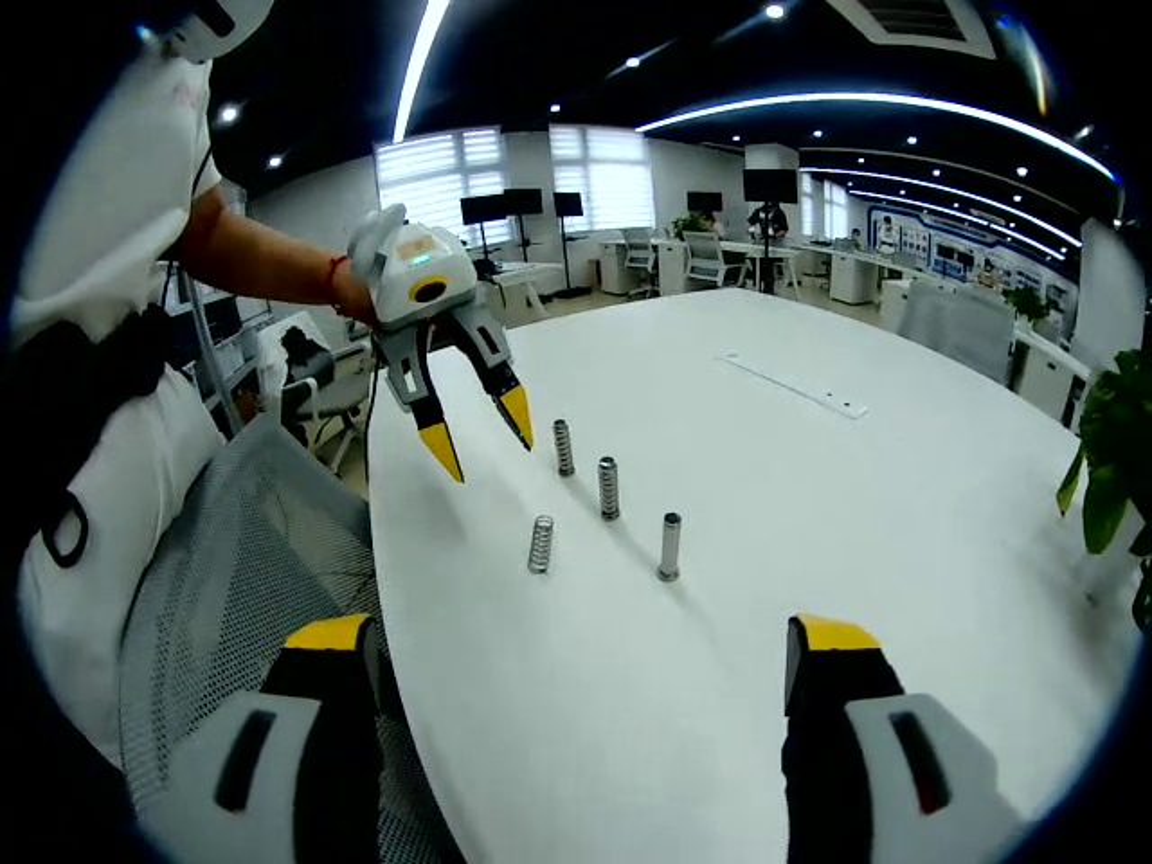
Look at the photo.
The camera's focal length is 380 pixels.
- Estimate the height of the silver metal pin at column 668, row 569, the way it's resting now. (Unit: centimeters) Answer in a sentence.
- Its top is 5.7 cm up.
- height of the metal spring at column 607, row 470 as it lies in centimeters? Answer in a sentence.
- I'd say 5.5 cm.
